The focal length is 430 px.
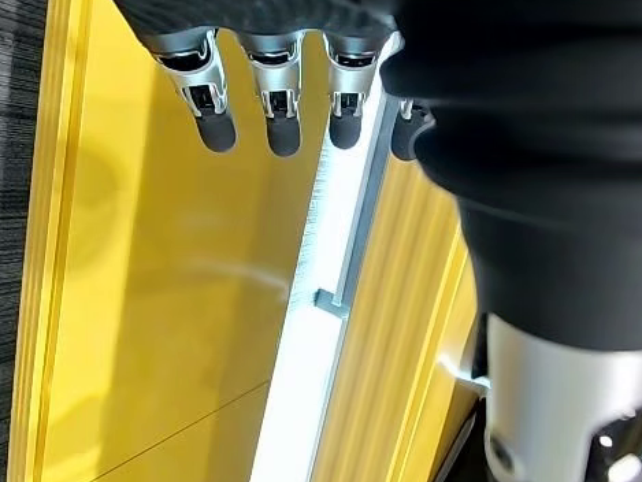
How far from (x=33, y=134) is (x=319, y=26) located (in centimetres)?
46.7

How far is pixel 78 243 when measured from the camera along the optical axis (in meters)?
0.344

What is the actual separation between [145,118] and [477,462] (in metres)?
0.384

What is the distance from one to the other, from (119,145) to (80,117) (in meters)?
0.038

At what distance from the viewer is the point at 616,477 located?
0.067 m

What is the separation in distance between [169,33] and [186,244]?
0.365 metres

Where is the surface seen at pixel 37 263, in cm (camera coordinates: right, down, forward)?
(-22.7, 1.8, 33.6)

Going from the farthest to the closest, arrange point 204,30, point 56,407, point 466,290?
point 56,407 → point 466,290 → point 204,30

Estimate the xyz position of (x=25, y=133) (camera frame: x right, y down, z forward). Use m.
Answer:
(-0.309, -0.112, 0.436)

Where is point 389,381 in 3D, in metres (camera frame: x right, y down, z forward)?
(0.029, 0.061, 0.187)

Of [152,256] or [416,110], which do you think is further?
[152,256]

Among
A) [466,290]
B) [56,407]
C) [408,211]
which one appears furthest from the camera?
[56,407]

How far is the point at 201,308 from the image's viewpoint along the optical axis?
49.0 cm

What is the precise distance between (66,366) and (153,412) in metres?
0.139

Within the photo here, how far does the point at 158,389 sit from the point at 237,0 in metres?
0.466

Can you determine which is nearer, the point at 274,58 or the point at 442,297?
the point at 274,58

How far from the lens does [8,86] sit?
0.414 metres

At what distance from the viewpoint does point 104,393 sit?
1.333ft

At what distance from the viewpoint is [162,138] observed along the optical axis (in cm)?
38.5

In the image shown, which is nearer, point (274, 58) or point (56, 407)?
point (274, 58)

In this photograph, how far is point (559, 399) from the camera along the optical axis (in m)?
0.063

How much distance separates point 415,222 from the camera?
0.581 feet

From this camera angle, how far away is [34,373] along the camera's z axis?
0.346 metres
